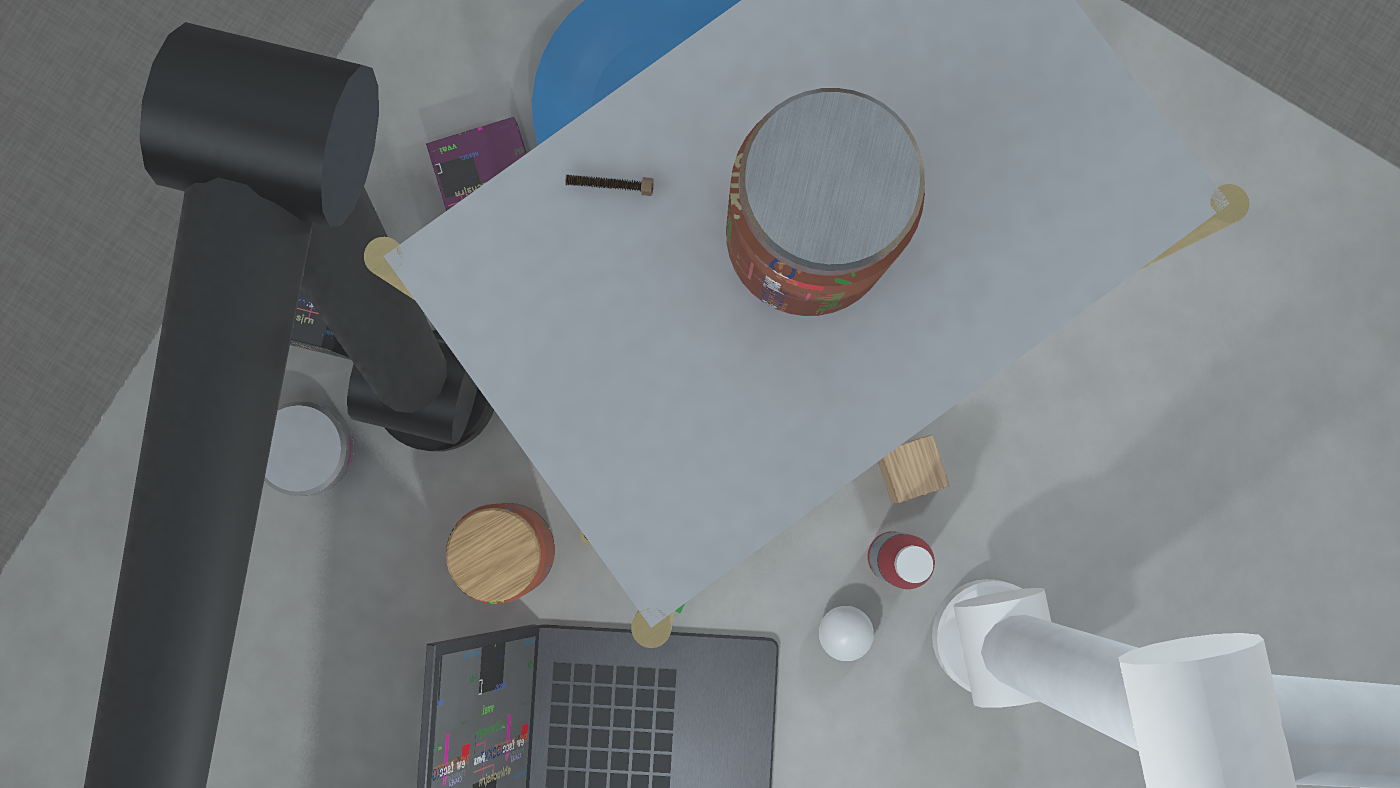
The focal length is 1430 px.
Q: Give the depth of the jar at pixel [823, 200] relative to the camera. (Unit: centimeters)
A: 49 cm
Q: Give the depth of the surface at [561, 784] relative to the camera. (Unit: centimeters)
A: 128 cm
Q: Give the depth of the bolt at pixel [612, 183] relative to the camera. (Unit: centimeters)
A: 60 cm
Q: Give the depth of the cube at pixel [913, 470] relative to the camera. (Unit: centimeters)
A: 126 cm
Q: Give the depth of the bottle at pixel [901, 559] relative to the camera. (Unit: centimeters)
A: 117 cm
